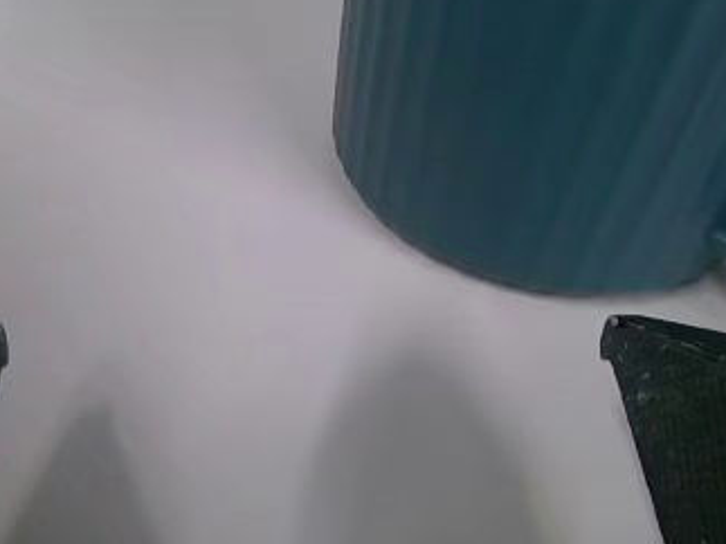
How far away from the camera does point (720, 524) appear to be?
3.28 inches

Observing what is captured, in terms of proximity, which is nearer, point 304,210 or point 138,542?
point 138,542

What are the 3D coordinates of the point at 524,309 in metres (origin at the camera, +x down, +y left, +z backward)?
(0.006, -0.024, -0.140)

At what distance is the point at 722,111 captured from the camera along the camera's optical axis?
118 millimetres

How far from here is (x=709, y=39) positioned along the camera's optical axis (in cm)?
10.9

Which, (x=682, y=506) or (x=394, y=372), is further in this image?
(x=394, y=372)

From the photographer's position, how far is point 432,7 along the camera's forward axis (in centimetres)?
11.9

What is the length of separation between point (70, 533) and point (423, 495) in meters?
0.045

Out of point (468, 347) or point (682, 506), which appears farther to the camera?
point (468, 347)

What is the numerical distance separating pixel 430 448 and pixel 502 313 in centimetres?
2.8

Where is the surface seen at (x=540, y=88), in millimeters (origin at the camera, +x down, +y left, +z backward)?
(-23, -22, -116)

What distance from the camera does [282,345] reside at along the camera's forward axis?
0.130 metres

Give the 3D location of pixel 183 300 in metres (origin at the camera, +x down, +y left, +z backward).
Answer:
(0.004, 0.028, -0.134)

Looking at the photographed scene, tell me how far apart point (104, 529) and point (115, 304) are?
38mm

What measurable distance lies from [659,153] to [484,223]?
26 mm

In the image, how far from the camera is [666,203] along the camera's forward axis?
0.128 meters

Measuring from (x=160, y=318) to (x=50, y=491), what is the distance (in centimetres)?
3.3

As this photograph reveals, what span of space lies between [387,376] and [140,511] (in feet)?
0.132

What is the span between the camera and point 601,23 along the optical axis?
108 millimetres

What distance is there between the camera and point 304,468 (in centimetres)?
11.6

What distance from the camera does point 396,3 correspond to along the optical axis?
124 millimetres
